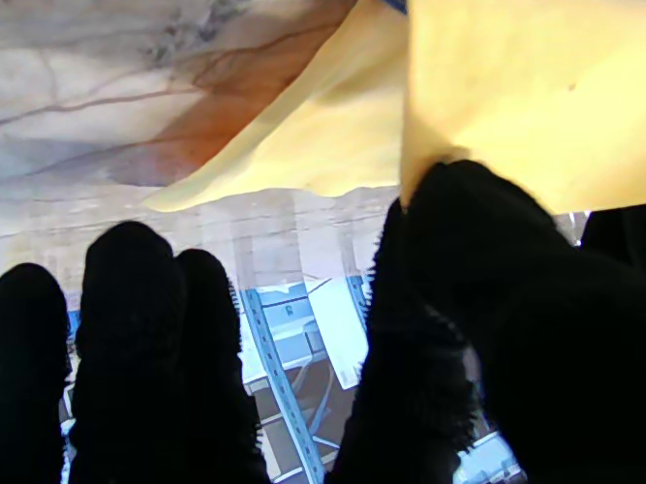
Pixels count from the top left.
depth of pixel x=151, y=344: 0.09 metres.
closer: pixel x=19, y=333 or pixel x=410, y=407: Pixel x=19, y=333.
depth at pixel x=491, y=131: 0.12 metres.
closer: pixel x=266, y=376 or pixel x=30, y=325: Pixel x=30, y=325.
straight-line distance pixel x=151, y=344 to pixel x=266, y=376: 0.42 metres.
